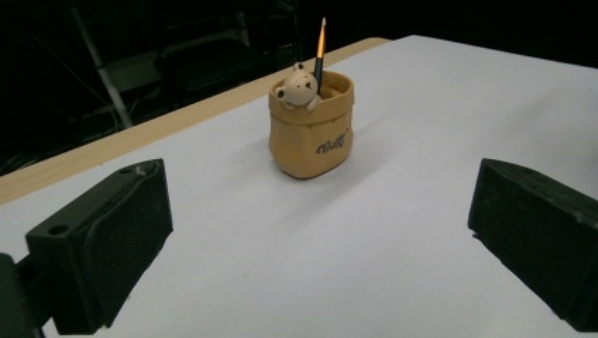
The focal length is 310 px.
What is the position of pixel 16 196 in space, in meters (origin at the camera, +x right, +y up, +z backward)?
(-0.305, -0.030, -0.328)

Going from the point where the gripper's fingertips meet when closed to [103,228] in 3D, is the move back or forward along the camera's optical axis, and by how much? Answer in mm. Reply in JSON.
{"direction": "back", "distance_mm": 48}

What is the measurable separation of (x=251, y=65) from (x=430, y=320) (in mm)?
1150

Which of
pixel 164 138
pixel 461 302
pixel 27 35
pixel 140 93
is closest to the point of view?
pixel 461 302

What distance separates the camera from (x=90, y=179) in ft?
1.050

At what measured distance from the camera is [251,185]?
0.296 meters

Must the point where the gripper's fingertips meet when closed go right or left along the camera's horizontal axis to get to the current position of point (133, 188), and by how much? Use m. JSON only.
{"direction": "left", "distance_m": 0.051}

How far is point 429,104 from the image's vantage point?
391 millimetres

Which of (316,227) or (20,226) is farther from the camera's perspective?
(20,226)

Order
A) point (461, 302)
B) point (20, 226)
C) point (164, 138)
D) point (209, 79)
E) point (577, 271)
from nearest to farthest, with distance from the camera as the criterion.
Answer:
point (577, 271) < point (461, 302) < point (20, 226) < point (164, 138) < point (209, 79)

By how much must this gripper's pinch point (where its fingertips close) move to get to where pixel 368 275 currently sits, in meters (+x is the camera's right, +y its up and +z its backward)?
(0.039, -0.072, -0.101)

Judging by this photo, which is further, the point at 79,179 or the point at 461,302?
the point at 79,179

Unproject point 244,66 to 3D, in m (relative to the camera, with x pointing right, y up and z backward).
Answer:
(-0.210, 0.395, -1.178)

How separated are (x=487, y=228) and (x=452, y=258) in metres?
0.154

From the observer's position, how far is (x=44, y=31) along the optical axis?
1327 millimetres

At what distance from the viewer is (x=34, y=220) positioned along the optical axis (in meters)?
0.277

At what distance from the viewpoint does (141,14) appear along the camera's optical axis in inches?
53.95

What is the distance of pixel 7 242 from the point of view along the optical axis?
258 millimetres

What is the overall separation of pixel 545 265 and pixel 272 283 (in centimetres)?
17.2

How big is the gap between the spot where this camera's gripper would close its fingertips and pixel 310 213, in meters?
0.154

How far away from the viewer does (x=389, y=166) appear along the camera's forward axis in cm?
30.2

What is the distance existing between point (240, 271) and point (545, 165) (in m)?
0.294

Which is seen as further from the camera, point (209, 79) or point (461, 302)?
point (209, 79)

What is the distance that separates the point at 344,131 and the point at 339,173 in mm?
42

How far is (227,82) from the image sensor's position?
1156mm

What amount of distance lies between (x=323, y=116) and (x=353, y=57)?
31.6 cm

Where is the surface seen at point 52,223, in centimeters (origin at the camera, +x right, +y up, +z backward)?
(-4.9, -1.1, -6.0)
